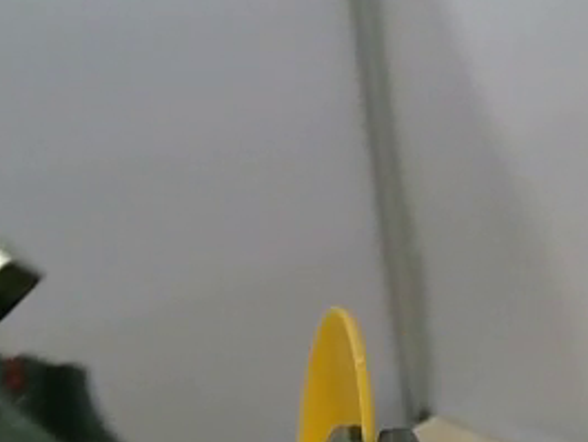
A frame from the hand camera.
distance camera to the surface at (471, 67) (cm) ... 100.1
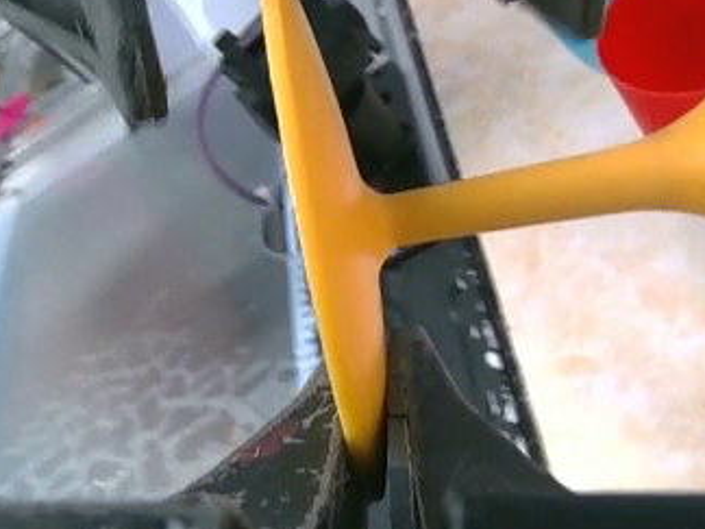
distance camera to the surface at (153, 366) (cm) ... 62.8
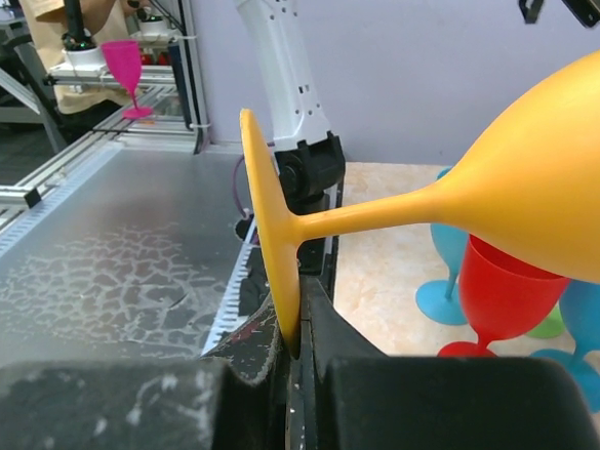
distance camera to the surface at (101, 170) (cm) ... 79.0
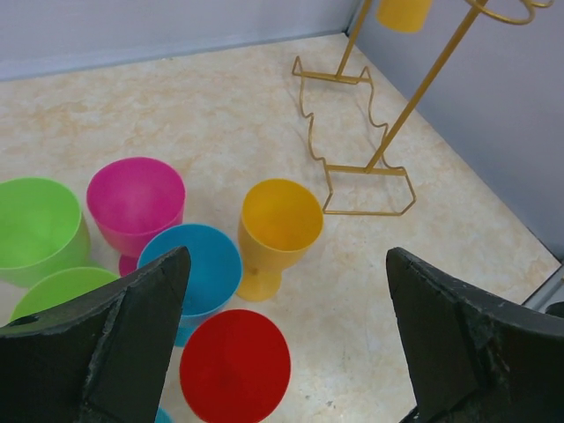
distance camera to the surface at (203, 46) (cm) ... 70.4
